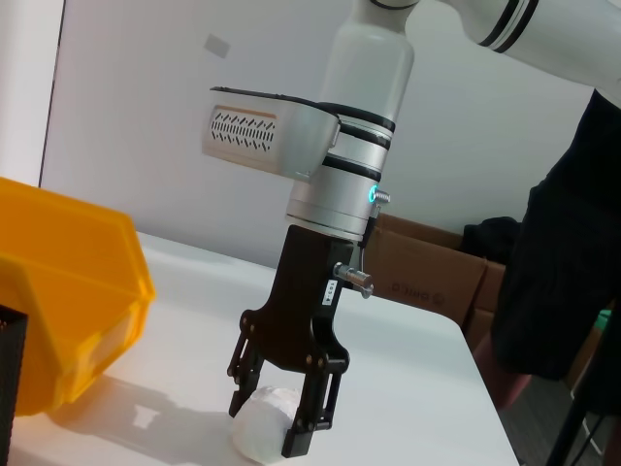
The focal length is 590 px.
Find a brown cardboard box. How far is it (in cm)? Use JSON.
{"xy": [427, 277], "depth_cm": 270.8}
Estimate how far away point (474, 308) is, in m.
2.665
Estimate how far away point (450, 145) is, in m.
3.014
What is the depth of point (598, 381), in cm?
129.6
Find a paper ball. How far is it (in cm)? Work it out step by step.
Pixel: (264, 431)
Edge pixels: (235, 416), (290, 430)
Size in the image = √((290 - 235)² + (430 - 416)²) = 57 px
Real size ≈ 4.0 cm
Depth = focal length · real size / size in the image = 590 · 4.0 / 57 = 41.4 cm
